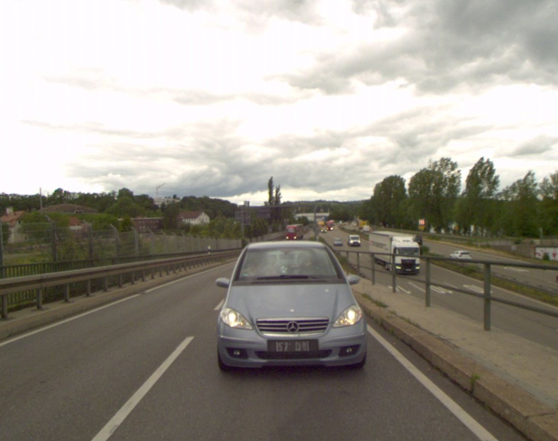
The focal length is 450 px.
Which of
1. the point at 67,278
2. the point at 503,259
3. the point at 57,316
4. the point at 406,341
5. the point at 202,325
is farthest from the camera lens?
the point at 503,259

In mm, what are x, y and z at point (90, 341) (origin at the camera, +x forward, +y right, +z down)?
(7841, -3377, 2152)

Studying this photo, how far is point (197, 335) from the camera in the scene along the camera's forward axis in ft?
26.7

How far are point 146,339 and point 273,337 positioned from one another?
12.7 ft

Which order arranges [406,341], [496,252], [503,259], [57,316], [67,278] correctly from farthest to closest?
[496,252], [503,259], [67,278], [57,316], [406,341]

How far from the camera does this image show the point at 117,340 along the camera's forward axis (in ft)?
25.9

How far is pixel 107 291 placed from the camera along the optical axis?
548 inches

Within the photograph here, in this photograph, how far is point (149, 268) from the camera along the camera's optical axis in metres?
18.1

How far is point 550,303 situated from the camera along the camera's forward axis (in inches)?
1259

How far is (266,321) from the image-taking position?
16.5 ft

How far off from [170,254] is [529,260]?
5202 centimetres

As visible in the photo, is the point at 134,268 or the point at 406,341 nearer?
the point at 406,341

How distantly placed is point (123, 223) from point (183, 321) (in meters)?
18.5

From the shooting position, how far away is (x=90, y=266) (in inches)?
566

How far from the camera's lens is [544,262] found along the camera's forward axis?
56.8 m

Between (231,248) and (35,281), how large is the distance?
39.2 m

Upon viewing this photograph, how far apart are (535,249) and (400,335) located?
6485cm

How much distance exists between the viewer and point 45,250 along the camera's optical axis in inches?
474

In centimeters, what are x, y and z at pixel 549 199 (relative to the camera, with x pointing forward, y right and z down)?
(8103, 4701, -338)

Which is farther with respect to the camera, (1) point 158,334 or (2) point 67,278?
(2) point 67,278

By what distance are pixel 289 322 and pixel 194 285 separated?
13462mm

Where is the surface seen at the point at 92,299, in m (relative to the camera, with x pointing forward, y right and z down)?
(12.96, -5.50, 2.32)

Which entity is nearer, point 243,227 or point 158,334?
point 158,334
